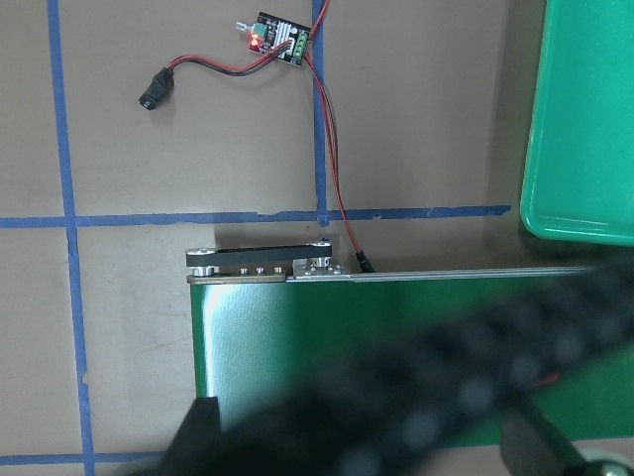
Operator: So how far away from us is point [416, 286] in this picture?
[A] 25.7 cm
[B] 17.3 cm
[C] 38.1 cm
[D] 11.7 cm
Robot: [C]
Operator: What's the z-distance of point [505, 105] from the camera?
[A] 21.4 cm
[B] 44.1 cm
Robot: [B]
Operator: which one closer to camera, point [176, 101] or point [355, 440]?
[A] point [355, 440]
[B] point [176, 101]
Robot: [A]
